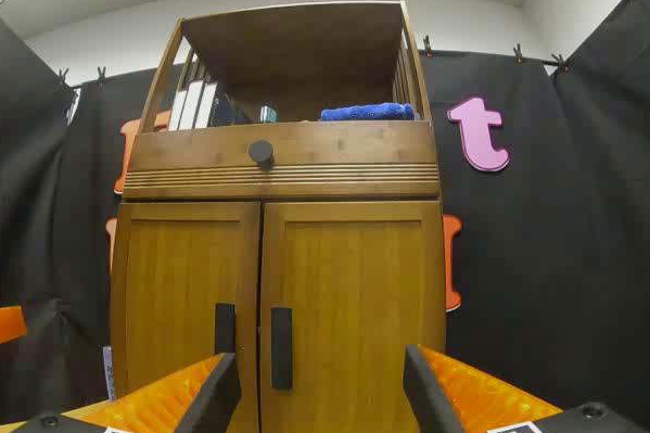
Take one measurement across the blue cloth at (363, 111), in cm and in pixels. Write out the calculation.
Real size ≈ 17.6 cm
Endpoints: (321, 112), (412, 111)
Size in pixels = √((412 − 321)² + (112 − 111)²) = 91 px
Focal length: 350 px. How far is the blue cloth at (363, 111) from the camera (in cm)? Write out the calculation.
Depth = focal length × real size / size in pixels = 350 × 17.6 / 91 = 67.7 cm
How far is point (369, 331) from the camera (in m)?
0.477
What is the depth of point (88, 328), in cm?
100.0
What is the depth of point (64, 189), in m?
1.111
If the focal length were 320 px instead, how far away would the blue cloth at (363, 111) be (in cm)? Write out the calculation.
Depth = focal length × real size / size in pixels = 320 × 17.6 / 91 = 61.9 cm
